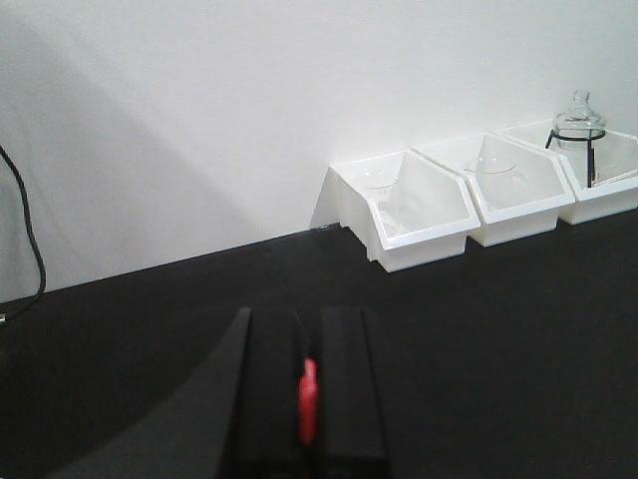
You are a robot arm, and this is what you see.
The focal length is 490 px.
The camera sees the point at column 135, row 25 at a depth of 708 millimetres.
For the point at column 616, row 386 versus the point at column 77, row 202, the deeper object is the point at column 77, row 202.
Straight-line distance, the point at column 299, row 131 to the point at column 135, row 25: 292 millimetres.
